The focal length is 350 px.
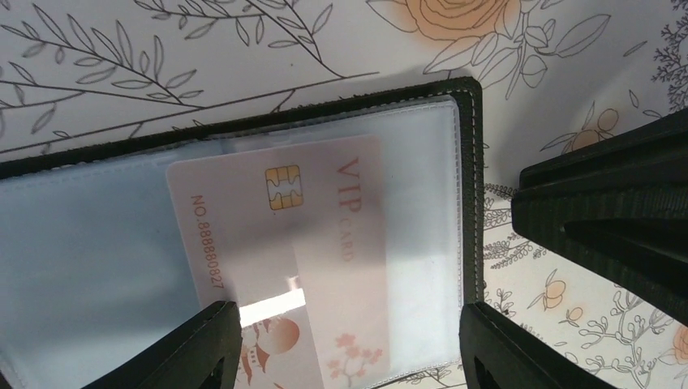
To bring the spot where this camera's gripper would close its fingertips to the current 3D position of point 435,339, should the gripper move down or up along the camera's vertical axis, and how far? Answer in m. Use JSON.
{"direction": "down", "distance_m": 0.019}

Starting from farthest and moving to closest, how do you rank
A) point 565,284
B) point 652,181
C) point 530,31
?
point 565,284
point 530,31
point 652,181

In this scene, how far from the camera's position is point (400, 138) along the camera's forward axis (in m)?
0.10

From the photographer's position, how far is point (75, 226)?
0.09 metres

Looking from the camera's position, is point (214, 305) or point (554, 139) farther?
point (554, 139)

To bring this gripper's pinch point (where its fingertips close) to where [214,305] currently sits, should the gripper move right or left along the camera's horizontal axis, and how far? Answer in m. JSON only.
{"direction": "left", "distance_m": 0.035}

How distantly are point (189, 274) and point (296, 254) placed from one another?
0.03 m

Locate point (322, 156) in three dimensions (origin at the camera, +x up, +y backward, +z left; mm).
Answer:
(10, -96, 6)

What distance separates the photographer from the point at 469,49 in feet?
0.34

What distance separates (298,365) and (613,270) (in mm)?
98

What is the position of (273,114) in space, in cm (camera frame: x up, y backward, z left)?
(2.1, -9.5, 2.0)

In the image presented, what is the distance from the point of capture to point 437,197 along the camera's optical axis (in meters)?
0.11

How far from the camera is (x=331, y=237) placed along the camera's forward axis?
0.10 meters

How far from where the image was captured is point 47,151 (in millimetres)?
86

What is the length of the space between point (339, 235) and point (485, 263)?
6.2 centimetres

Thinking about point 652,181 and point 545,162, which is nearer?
point 652,181

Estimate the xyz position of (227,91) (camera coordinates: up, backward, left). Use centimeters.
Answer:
(2.7, -9.1, 3.1)

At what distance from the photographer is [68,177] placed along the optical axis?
8.7 centimetres

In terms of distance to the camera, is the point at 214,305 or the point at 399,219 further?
the point at 399,219

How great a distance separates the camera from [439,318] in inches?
4.96

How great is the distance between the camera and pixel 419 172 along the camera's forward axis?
0.348ft

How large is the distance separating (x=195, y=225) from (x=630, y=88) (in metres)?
0.15

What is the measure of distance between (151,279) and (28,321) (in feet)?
0.11

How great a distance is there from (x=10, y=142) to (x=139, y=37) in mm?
40

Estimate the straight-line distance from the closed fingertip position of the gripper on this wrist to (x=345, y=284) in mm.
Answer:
15

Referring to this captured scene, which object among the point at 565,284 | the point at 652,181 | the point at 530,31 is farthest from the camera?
the point at 565,284

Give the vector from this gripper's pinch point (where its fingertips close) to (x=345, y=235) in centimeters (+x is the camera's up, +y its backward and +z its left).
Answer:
(2.2, -0.9, 0.2)
